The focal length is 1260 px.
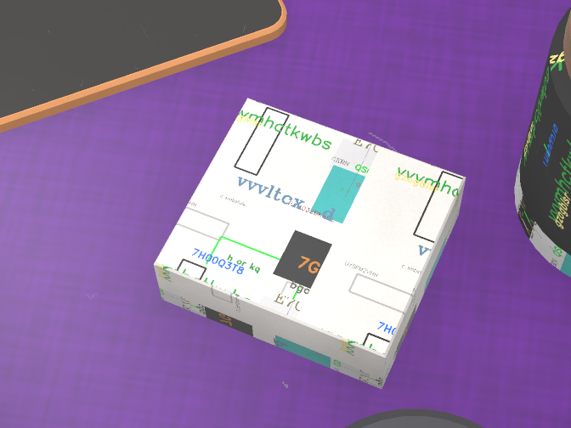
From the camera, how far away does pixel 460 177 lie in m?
0.45

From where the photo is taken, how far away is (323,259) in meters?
0.44

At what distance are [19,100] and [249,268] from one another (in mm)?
129

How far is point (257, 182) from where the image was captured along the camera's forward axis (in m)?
0.45

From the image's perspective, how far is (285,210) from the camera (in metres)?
0.45

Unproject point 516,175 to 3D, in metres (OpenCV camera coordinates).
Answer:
(0.089, -0.015, 0.486)

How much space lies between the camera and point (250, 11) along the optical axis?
518 millimetres

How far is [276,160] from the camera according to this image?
18.00 inches

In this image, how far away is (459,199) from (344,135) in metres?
0.05

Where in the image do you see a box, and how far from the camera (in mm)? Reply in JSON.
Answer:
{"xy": [311, 240], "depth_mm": 440}

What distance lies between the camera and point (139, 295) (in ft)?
1.52

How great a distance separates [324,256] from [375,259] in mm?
18

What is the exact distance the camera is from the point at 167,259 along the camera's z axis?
43.8cm

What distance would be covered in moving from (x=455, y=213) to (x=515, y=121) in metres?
0.06

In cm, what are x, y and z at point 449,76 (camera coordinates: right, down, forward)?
(6.6, -5.6, 51.0)
